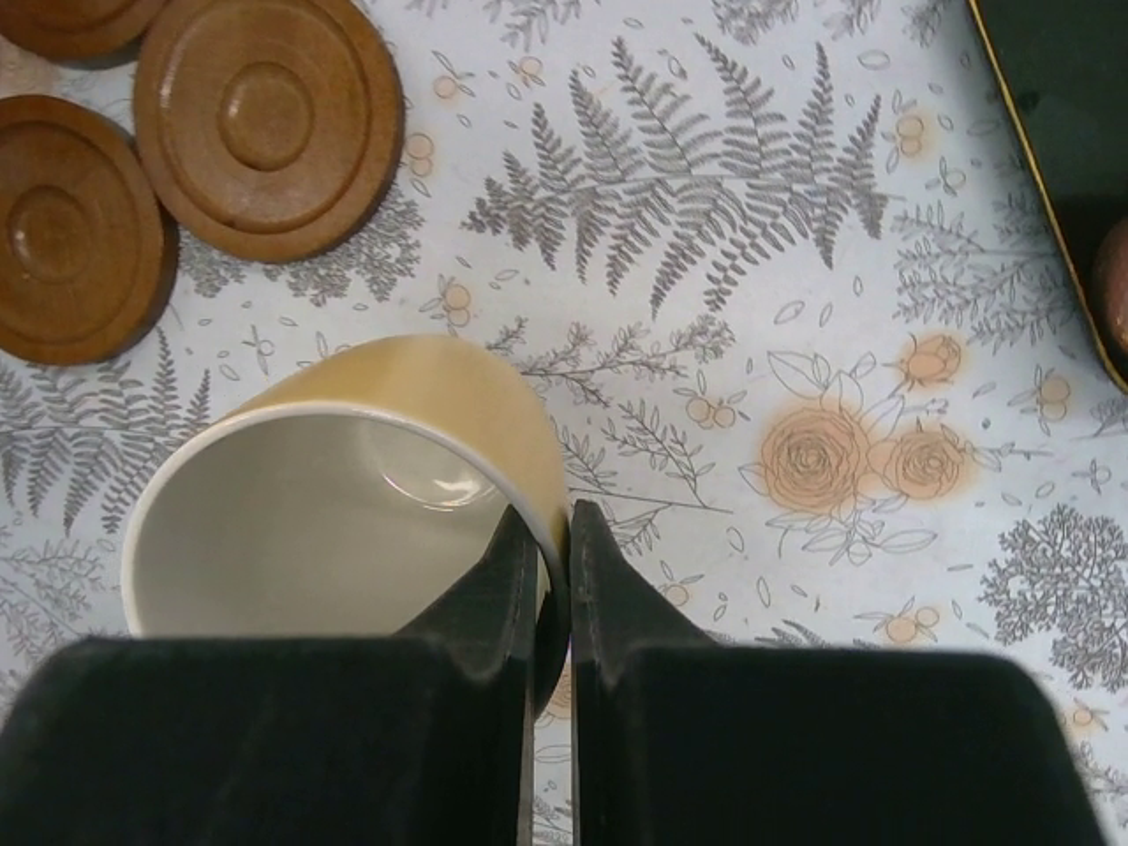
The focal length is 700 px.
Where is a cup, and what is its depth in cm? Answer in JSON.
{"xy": [323, 512], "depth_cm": 17.6}
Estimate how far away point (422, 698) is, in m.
0.037
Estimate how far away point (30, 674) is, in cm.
33.4
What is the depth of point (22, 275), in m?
0.292
